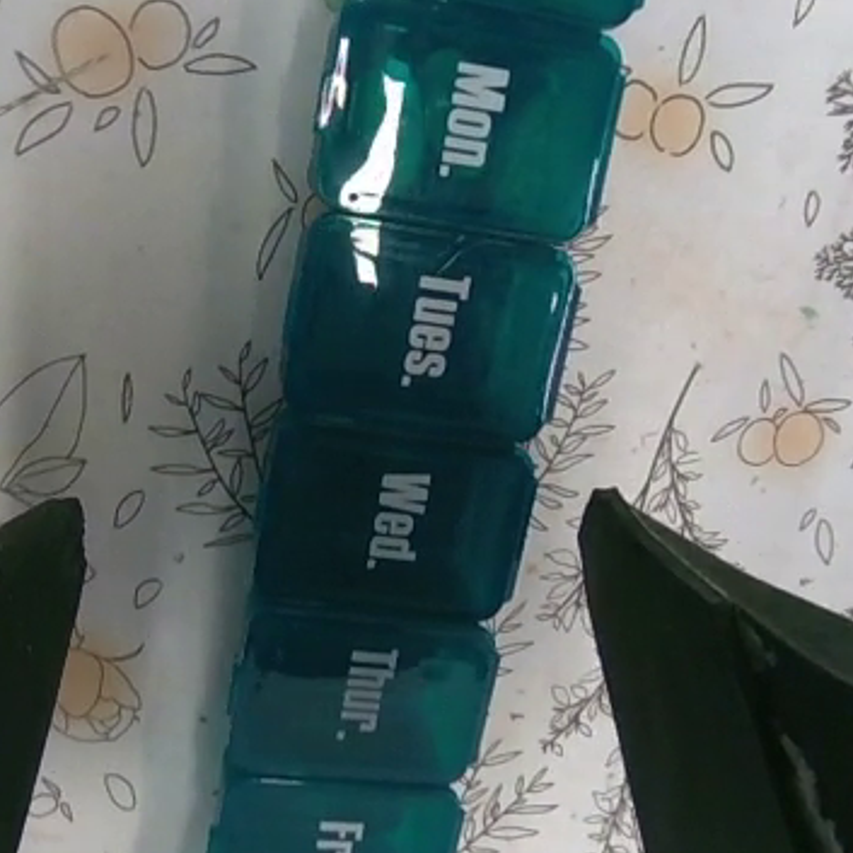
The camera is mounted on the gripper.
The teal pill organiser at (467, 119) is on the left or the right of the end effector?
To grasp the teal pill organiser at (467, 119), the jaws have to slide right.

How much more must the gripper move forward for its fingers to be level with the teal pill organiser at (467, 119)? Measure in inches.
Along the gripper's pointing direction, the teal pill organiser at (467, 119) lies ahead of the fingertips by 1.0 inches.

